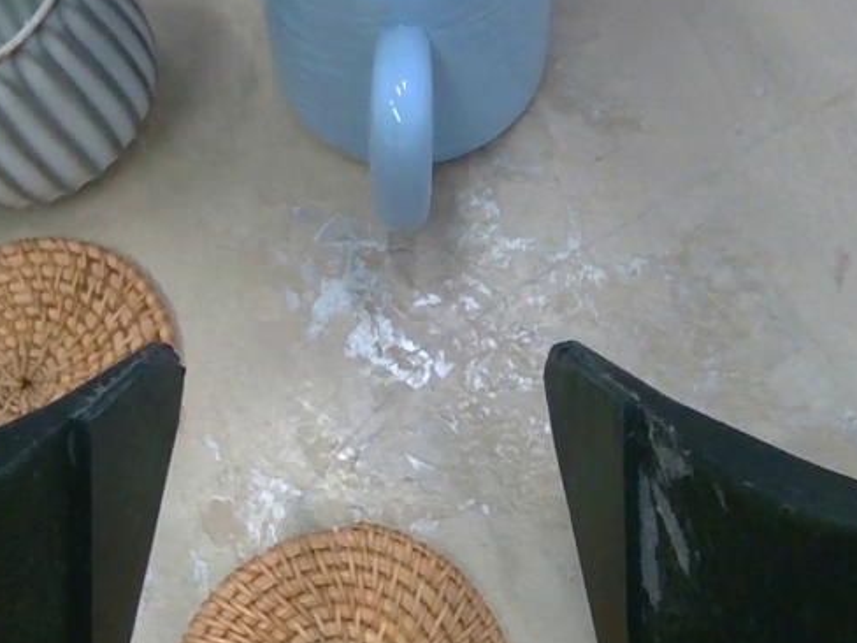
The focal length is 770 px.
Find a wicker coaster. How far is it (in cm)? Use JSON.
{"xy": [345, 614], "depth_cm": 22.1}
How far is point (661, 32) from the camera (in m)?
0.29
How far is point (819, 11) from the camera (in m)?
0.29
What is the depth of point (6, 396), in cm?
25.1
